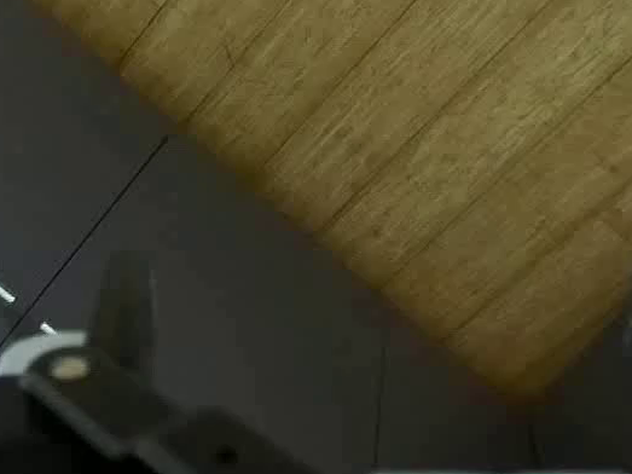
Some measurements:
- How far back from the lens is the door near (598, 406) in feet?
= 4.2
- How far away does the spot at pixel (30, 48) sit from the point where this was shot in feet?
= 3.6
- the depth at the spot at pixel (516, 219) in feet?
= 4.5
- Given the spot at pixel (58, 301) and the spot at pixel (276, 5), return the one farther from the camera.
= spot at pixel (276, 5)
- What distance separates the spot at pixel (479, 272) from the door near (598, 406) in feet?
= 0.9
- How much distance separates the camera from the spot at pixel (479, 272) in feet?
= 4.7
